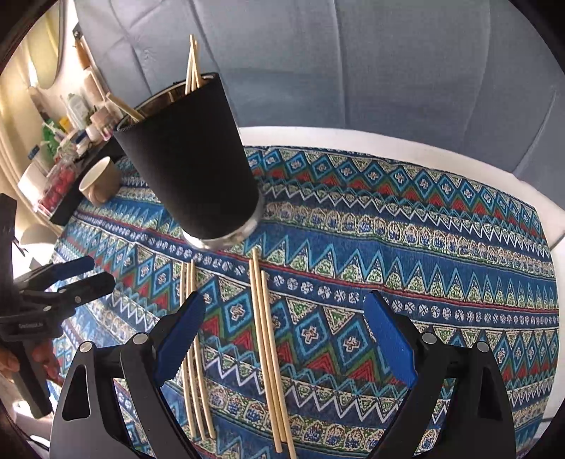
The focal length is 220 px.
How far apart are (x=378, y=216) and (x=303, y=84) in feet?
0.74

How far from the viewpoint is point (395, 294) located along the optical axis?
0.18 m

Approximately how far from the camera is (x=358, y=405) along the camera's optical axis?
0.13 meters

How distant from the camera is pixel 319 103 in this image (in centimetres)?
29.2

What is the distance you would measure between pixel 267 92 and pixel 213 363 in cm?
37.9

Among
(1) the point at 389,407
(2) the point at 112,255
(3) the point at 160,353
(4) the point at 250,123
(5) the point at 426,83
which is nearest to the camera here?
(3) the point at 160,353

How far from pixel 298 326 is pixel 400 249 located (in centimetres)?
13.0

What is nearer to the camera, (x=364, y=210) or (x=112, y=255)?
(x=364, y=210)

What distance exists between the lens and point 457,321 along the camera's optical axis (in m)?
0.15

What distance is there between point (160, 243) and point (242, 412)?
229 mm

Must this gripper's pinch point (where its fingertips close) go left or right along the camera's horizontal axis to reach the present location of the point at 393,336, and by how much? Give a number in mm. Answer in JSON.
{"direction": "right", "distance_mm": 47}

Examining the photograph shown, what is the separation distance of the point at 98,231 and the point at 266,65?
416mm

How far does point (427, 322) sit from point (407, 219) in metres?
0.12

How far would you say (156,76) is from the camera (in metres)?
0.30

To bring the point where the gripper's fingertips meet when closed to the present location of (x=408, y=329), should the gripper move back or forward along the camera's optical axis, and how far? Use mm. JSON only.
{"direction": "back", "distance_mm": 55}

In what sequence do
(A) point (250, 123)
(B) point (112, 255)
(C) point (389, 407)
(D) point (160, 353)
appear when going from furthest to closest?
(A) point (250, 123) → (B) point (112, 255) → (C) point (389, 407) → (D) point (160, 353)

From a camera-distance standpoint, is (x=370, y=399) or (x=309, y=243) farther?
(x=309, y=243)

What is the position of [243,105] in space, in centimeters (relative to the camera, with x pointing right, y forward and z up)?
(-6.9, 33.7, 23.3)

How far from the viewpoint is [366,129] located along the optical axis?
303 mm

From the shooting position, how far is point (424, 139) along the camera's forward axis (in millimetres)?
268

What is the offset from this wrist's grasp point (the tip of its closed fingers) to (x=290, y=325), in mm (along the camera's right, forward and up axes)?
(7, 53, -44)

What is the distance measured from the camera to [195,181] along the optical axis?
0.561 ft

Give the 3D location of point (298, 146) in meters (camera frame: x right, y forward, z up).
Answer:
(0.026, 0.316, 0.137)

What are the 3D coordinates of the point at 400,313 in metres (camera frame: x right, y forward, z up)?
(0.110, 0.169, -0.072)

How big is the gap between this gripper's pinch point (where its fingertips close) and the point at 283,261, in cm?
9.0

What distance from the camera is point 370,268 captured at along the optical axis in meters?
0.20
